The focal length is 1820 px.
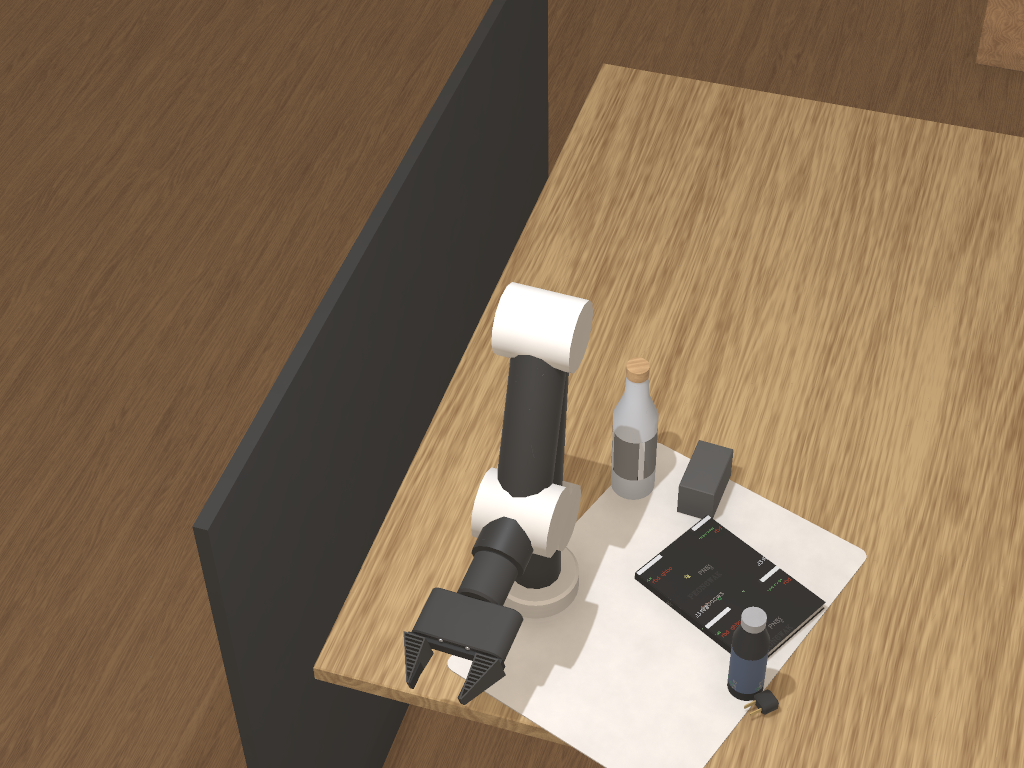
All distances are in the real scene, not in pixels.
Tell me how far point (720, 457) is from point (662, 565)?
178 millimetres

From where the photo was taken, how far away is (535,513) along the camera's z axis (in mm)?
2095

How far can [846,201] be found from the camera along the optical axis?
2.910m

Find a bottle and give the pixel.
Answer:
(749,655)

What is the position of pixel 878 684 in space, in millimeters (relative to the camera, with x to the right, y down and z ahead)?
(458, 375, 2269)

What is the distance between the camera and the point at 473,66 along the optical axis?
9.154 ft

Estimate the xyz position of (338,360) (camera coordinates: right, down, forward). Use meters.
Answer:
(-0.236, -0.032, 2.469)

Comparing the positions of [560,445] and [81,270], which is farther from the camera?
[81,270]

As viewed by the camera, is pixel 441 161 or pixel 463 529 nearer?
pixel 463 529

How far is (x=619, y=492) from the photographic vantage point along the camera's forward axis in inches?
97.73

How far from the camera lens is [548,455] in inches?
82.77

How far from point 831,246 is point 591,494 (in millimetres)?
635

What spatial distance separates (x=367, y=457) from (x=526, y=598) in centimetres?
46.4

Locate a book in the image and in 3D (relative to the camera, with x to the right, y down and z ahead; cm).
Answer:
(726,585), at (27.9, 26.2, 236.1)

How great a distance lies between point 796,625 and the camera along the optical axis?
2315 millimetres

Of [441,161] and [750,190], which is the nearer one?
[441,161]

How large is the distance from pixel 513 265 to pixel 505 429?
2.471 ft

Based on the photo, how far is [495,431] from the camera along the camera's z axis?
2.578 meters

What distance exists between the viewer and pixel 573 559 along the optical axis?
93.23 inches
